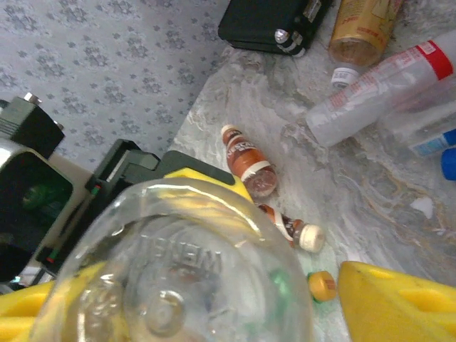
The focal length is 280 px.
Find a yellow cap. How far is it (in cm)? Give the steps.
Location: (322, 284)
Edges: (319, 271), (325, 300)
Apparent span = √((325 - 319)² + (300 - 271)²) = 30 px
True span ≈ 2.9 cm
Depth = focal length × true span / apparent span = 280 × 2.9 / 30 = 27.1 cm
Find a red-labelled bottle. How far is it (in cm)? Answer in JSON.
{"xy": [246, 160], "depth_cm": 40.1}
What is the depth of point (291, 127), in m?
0.434
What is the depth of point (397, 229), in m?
0.290
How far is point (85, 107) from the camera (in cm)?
61.6
